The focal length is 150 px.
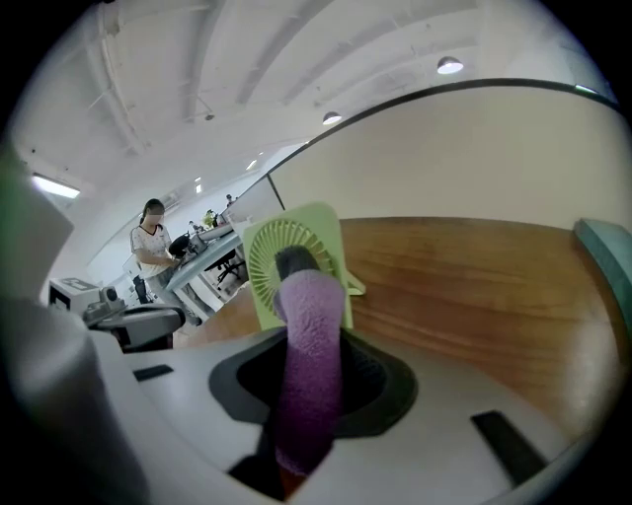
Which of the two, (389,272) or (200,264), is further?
(200,264)

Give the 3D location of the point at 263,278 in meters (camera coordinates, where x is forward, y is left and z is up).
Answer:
(0.172, 0.066, -0.030)

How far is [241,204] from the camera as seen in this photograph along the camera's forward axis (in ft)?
3.497

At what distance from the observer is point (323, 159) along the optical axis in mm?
401

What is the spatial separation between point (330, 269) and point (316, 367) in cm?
8.0

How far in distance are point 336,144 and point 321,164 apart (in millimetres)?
82

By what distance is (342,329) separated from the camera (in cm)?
8.9

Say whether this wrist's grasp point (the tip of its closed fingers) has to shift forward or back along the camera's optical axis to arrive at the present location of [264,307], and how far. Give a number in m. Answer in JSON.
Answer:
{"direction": "forward", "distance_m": 0.074}

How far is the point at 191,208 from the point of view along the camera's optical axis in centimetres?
375.5

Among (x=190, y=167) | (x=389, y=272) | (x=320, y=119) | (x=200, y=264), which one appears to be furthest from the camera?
(x=320, y=119)

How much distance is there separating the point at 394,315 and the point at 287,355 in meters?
0.140

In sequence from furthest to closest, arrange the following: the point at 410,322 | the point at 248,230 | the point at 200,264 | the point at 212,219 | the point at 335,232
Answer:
the point at 212,219 → the point at 200,264 → the point at 248,230 → the point at 410,322 → the point at 335,232

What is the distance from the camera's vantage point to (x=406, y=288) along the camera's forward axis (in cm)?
18.4

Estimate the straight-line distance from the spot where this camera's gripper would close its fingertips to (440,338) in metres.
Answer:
0.137

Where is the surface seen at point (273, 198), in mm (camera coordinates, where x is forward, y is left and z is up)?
(721, 230, 281)

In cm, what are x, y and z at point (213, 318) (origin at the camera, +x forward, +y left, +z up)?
(29.9, 25.0, -15.6)

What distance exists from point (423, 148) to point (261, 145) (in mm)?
4439

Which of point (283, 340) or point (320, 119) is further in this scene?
point (320, 119)

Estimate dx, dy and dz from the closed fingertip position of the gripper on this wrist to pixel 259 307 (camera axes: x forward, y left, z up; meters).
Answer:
(0.079, 0.072, -0.019)

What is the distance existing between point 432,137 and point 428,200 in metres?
0.135

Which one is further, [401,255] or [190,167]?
[190,167]

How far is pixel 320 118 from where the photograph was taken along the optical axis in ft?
12.500

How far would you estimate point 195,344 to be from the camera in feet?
0.783

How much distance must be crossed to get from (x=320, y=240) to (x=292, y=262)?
0.101ft

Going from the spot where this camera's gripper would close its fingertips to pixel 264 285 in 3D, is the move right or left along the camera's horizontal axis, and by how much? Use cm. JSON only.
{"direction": "left", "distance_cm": 5.9}

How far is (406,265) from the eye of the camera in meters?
0.216

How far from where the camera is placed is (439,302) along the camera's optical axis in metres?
0.145
